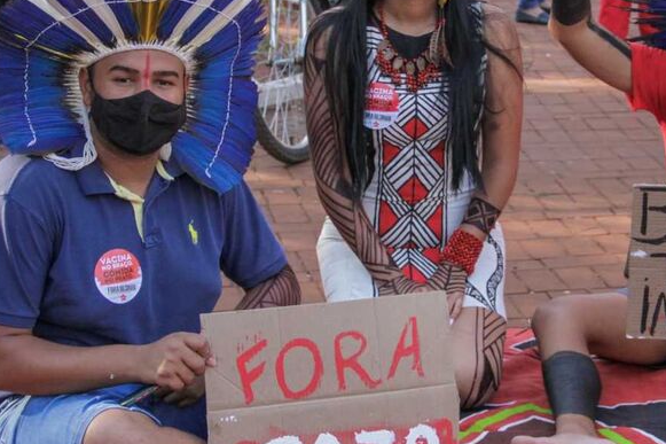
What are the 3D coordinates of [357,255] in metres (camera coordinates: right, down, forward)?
(0.07, 0.10, 3.96)

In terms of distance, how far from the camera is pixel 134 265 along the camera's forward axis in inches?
125

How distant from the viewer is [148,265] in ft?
10.5

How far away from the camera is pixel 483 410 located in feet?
12.5

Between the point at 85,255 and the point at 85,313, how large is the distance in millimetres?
137

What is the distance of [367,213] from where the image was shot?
4.01 meters

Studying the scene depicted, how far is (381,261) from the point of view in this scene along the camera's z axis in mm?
3899

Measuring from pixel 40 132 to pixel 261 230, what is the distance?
66cm

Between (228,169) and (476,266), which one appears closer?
(228,169)

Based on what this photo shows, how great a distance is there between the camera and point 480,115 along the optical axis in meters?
3.97

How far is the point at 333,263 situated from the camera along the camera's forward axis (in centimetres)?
403

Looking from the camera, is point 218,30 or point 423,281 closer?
point 218,30

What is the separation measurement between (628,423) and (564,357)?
0.26 m

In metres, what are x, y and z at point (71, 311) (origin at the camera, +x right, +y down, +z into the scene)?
(-0.61, 0.21, 3.13)

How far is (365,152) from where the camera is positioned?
3.98 meters

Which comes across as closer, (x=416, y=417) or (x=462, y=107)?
(x=416, y=417)

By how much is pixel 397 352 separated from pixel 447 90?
1036 mm

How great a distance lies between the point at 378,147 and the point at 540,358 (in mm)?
787

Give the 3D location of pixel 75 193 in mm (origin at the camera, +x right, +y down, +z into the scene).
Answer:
(-600, -67, 3137)

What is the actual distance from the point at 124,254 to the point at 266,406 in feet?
1.61

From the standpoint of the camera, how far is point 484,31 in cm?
398
